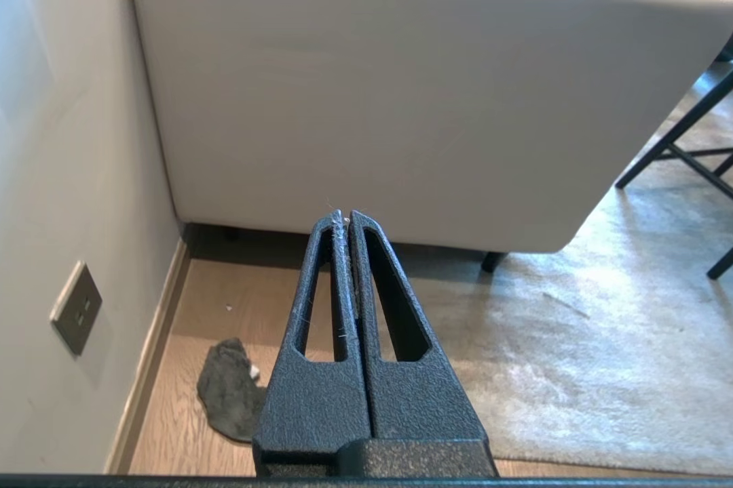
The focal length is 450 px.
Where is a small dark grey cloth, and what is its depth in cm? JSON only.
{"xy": [230, 394], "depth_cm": 81.0}
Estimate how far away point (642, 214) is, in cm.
131.2
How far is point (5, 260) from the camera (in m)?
0.394
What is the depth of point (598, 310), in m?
1.060
